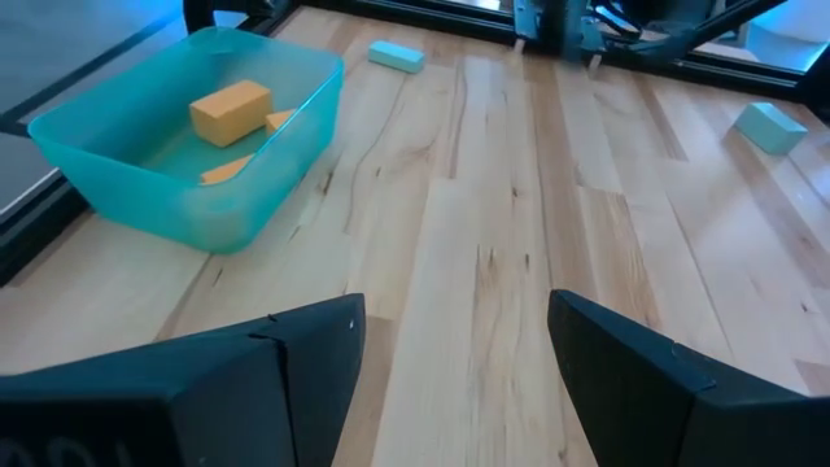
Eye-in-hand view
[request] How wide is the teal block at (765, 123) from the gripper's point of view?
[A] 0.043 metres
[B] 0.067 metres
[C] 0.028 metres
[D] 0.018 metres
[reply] A
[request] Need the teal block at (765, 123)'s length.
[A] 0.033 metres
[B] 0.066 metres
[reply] B
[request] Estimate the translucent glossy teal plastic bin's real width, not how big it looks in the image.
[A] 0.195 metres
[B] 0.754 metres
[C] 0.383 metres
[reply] A
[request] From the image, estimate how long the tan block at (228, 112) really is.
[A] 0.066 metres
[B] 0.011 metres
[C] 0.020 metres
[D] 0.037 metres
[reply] A
